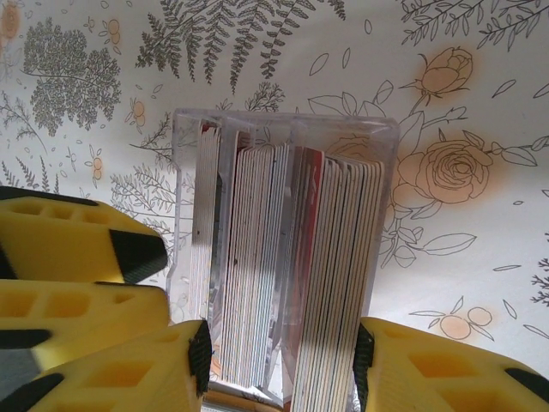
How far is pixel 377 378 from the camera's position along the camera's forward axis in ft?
0.24

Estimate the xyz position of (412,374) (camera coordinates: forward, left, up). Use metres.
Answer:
(0.061, -0.025, -0.031)

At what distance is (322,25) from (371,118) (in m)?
0.05

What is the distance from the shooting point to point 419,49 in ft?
0.45

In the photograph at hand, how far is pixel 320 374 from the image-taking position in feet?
0.32

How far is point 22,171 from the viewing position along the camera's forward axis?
31.0 cm

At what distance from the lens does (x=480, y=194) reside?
133 millimetres

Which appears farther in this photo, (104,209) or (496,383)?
(104,209)

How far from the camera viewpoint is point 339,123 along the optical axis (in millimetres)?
154

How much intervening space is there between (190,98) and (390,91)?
117 millimetres

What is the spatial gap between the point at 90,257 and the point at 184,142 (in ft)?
0.32

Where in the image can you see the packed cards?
[283, 257]

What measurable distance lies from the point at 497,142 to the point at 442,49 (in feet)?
0.14

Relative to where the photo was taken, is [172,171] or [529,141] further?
[172,171]

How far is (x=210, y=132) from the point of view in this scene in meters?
0.13

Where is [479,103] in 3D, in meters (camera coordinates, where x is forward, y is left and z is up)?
(0.129, -0.079, 0.040)

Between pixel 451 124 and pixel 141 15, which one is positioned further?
pixel 141 15

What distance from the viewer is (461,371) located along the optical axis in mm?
66
